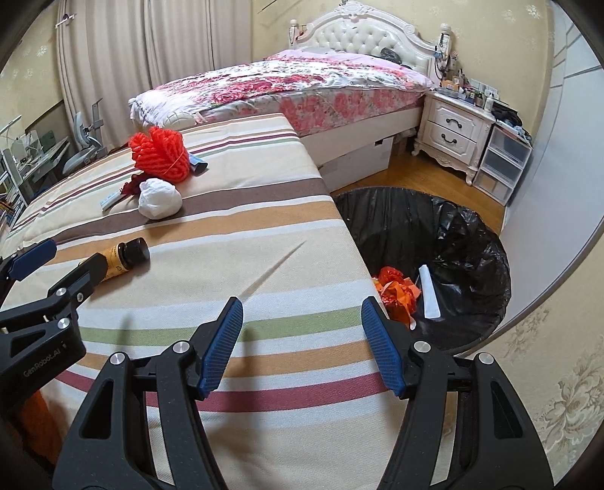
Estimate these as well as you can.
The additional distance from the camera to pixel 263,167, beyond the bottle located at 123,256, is 9.7 centimetres.
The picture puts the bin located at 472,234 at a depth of 27.2 centimetres.
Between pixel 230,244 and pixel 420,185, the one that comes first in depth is pixel 230,244.
